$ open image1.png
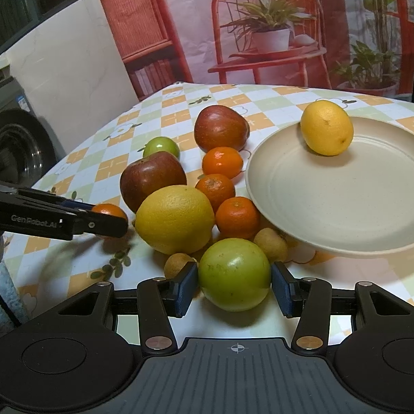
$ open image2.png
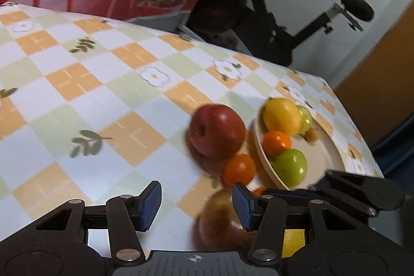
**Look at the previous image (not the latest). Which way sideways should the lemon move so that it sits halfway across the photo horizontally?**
left

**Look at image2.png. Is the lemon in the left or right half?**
right

